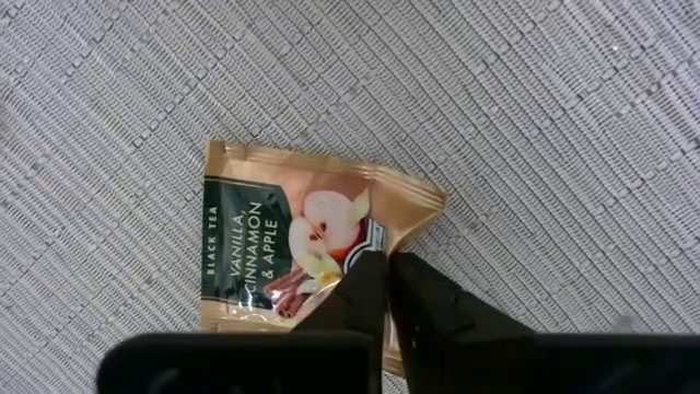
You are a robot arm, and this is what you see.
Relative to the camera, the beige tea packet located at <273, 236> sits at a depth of 118 millimeters.
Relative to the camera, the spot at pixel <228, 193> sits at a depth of 118 millimeters.
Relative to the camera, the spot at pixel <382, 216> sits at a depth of 111 millimeters.
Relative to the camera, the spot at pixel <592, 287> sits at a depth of 117 millimeters.
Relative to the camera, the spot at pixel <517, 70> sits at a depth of 108 millimeters.
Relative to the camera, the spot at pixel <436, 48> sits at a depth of 110 millimeters.
